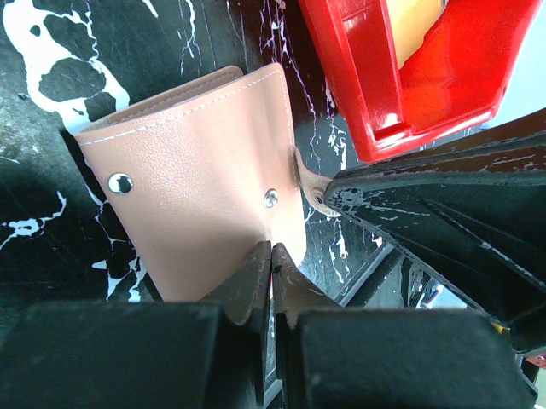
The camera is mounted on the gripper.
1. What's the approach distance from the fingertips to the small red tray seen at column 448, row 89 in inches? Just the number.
3.2
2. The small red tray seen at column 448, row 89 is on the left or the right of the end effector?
right
